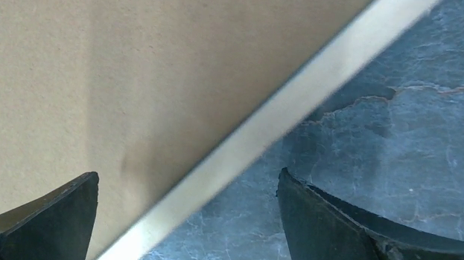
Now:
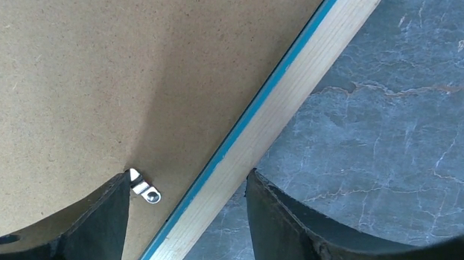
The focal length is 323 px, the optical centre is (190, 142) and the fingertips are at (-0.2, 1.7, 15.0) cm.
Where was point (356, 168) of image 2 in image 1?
[430, 186]
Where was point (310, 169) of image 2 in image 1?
[366, 191]
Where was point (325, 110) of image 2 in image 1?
[364, 123]
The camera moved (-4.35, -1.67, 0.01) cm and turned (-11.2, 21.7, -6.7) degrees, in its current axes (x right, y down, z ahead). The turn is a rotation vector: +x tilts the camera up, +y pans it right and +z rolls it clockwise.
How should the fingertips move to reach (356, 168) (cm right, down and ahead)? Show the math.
Match in image 1: (430, 186)
Lens distortion: small
With the camera's turn undone = (430, 186) rotated by (11.2, -21.7, 6.7) degrees = (272, 136)
Disparity in x = 272 - 356 = -84 px
Pixels from centre = 272 - 190 = 82 px
Depth = (focal length × move right - pixels from centre × move ahead) / disparity = (323 × (-4.35) - 82 × 0.01) / (-84) = (-1405.05 - 0.82) / (-84) = -1405.87 / (-84) = 16.7 cm
Right of the camera = (x - centre x) × depth / focal length = (356 - 190) × 16.7 / 323 = 8.6 cm
Down from the camera = (y - centre y) × depth / focal length = (168 - 142) × 16.7 / 323 = 1.3 cm
From the fingertips = (right, down, depth) - fingertips = (8.6, 1.3, 16.7) - (-0.2, 1.7, 15.0) = (8.8, -0.4, 1.7) cm
If I closed now, would that point be between the fingertips? no
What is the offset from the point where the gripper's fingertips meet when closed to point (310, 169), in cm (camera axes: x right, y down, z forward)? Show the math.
Match in image 1: (366, 191)
Lens distortion: small
With the camera's turn undone = (366, 191) rotated by (11.2, -21.7, 6.7) degrees = (225, 136)
Disparity in x = 225 - 310 = -85 px
Pixels from centre = 225 - 190 = 35 px
Depth = (focal length × move right - pixels from centre × move ahead) / disparity = (323 × (-4.35) - 35 × 0.01) / (-85) = (-1405.05 - 0.35) / (-85) = -1405.4 / (-85) = 16.5 cm
Right of the camera = (x - centre x) × depth / focal length = (310 - 190) × 16.5 / 323 = 6.1 cm
Down from the camera = (y - centre y) × depth / focal length = (169 - 142) × 16.5 / 323 = 1.4 cm
From the fingertips = (right, down, depth) - fingertips = (6.1, 1.4, 16.5) - (-0.2, 1.7, 15.0) = (6.3, -0.3, 1.5) cm
If I closed now, would that point be between the fingertips? no
